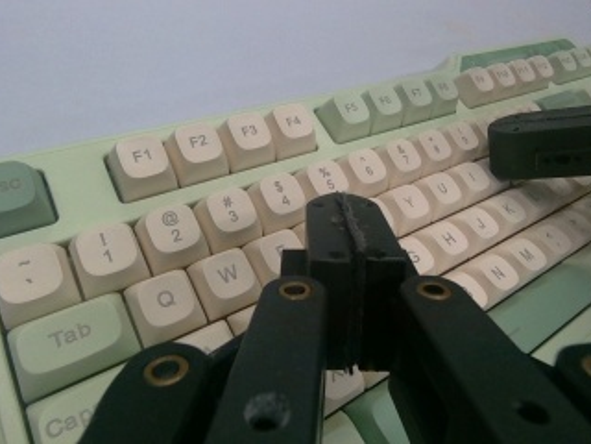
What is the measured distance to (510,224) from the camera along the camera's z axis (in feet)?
0.520

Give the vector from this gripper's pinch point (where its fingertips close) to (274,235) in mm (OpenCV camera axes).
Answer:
(-17, -2, 14)

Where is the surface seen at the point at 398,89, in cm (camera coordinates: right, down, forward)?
(4.6, -5.9, 17.9)

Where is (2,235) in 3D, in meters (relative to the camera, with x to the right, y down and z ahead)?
(-0.080, 0.004, 0.109)

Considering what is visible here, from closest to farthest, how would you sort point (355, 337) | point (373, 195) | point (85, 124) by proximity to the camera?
point (355, 337) < point (373, 195) < point (85, 124)

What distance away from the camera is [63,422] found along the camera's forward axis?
8.7 centimetres

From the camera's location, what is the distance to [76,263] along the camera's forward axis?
0.106 m

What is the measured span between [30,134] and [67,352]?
0.113 m

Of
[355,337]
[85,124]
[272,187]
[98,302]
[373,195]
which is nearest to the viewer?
[355,337]

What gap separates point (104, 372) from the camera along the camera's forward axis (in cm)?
9.7

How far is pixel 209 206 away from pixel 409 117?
0.342 ft

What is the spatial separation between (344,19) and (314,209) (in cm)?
23.5

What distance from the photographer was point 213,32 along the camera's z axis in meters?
0.236

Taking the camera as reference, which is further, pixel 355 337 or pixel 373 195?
pixel 373 195

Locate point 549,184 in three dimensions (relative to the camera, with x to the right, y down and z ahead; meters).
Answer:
(0.114, -0.017, 0.179)

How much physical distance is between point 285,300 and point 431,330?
24 mm

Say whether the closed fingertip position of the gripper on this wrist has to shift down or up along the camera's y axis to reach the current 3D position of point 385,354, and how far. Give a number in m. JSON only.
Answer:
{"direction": "down", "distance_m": 0.020}

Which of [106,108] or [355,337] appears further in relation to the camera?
[106,108]

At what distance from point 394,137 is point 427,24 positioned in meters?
0.187

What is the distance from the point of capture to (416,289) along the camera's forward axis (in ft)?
0.240

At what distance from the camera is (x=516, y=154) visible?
6.35 inches

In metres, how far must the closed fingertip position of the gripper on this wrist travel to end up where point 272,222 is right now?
0.027

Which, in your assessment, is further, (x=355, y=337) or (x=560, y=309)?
(x=560, y=309)

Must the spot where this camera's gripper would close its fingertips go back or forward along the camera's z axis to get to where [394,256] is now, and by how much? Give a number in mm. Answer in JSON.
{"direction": "back", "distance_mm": 35}

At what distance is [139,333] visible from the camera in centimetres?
10.6

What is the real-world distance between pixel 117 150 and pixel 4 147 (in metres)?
0.074

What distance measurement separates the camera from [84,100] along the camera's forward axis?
0.183 m
